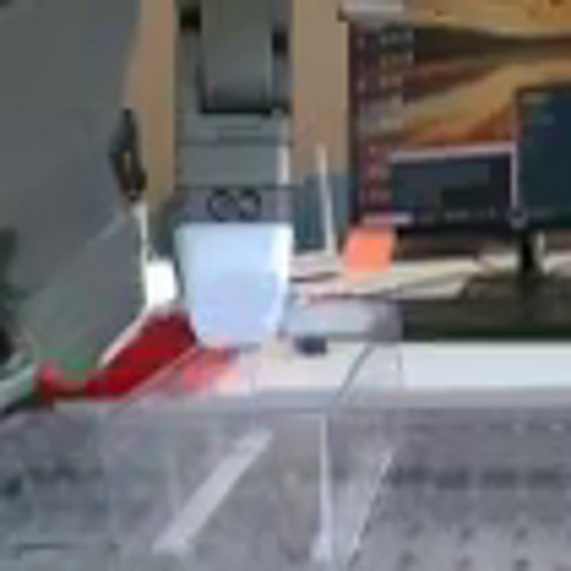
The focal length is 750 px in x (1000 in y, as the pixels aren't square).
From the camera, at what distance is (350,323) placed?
0.487 meters

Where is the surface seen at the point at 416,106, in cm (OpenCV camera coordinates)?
(20.4, -21.1, 113.9)

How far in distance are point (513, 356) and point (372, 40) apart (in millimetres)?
500

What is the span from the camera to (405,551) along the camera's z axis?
33.7cm

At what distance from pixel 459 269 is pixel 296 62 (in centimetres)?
165.1

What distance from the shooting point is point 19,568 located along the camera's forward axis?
373 mm

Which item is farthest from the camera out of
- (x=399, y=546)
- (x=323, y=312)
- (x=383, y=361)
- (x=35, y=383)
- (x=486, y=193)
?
(x=486, y=193)

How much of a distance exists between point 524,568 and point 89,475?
269 millimetres

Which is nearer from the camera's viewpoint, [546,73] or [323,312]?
[323,312]

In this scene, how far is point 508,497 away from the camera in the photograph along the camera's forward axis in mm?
374

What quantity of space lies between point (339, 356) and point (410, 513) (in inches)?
4.83

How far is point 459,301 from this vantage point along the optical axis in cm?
105.2

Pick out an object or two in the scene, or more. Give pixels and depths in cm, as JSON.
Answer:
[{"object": "keyboard", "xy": [513, 312], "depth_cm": 95.6}, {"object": "lit monitor", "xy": [551, 106], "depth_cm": 105.1}]

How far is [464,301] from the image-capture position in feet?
3.443

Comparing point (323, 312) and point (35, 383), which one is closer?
point (323, 312)

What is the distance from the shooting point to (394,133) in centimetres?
115.4

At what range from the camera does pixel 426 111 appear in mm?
1133

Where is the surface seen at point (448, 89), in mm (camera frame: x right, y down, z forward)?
(252, -227, 1118)
